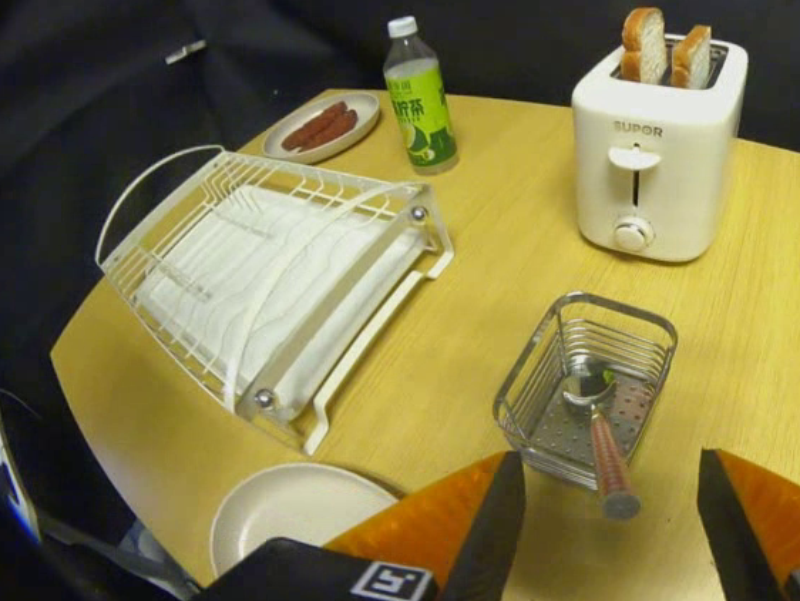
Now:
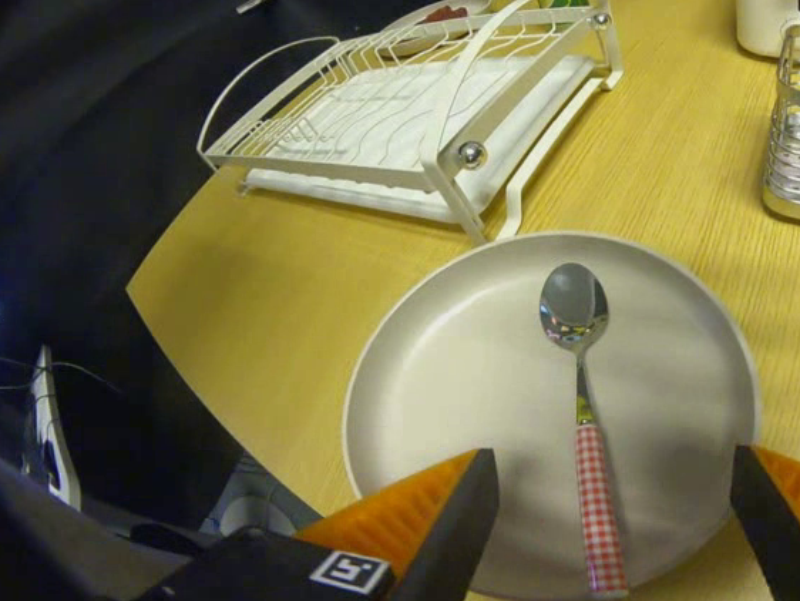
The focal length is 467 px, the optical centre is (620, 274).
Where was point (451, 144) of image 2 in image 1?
[250, 388]
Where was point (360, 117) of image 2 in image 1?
[227, 250]
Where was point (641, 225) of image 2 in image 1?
[413, 456]
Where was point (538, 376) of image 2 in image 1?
hidden
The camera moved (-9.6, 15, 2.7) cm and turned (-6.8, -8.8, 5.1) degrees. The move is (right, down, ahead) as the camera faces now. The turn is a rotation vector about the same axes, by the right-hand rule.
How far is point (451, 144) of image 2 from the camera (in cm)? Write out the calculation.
Same point in image 1: (250, 388)
Lens distortion: too large to triangulate
Depth by eye: about 22.3 cm
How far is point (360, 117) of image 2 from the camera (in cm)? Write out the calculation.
Same point in image 1: (227, 250)
Lens distortion: too large to triangulate
Depth by eye: about 43.1 cm
